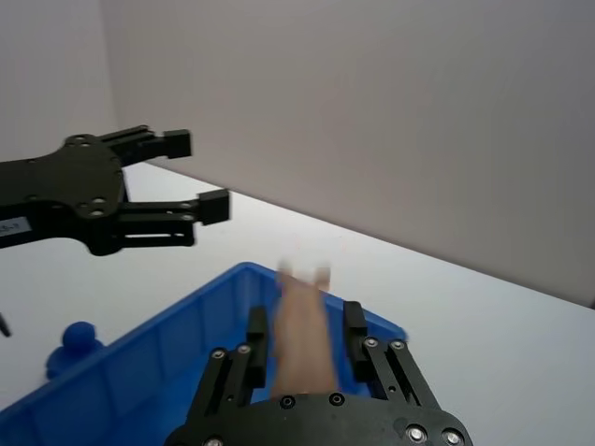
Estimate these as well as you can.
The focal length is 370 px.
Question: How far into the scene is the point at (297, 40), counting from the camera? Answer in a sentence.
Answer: The point at (297, 40) appears at a camera distance of 55.4 centimeters.

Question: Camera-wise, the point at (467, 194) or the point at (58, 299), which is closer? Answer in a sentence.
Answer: Checking the point at (467, 194) against the point at (58, 299), the one with less depth is the point at (58, 299).

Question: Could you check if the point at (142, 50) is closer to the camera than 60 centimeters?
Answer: No

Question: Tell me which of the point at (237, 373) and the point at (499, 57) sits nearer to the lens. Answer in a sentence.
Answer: Comparing the point at (237, 373) with the point at (499, 57), the nearer to the camera is the point at (237, 373).

